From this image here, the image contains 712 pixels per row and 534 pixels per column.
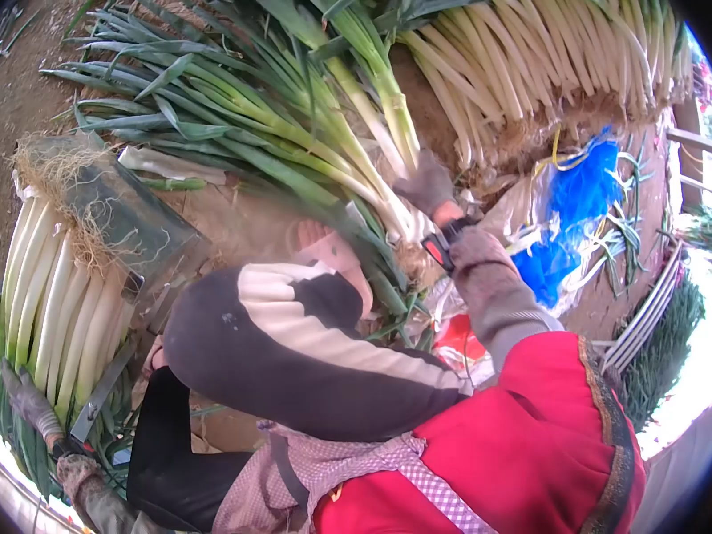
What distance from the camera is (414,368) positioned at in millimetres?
289

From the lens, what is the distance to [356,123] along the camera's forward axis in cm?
49.7

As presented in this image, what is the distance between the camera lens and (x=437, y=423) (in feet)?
0.73

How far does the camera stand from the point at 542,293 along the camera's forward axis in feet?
2.53

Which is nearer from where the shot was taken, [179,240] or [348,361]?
[348,361]

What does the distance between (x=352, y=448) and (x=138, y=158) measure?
2.090ft

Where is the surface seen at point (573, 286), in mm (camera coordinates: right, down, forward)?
(913, 92, 872)

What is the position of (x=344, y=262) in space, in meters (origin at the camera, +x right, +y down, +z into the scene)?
(-0.022, -0.009, 0.540)

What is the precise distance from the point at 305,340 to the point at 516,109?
575 mm

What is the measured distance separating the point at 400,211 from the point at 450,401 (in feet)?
1.22

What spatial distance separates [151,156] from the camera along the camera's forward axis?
0.41 metres

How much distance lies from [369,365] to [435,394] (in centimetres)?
11.6

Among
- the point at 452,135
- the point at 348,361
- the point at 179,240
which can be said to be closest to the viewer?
the point at 348,361

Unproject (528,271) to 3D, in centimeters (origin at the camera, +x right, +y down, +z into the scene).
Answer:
(49.6, 1.9, 67.1)

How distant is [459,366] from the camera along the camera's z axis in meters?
0.85

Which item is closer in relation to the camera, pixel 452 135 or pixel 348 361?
pixel 348 361

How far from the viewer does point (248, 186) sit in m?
0.50

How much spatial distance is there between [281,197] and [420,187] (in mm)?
268

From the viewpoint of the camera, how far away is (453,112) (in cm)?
49.8

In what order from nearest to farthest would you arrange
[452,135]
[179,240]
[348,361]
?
1. [348,361]
2. [179,240]
3. [452,135]

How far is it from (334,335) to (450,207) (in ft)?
0.95

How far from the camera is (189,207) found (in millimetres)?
487
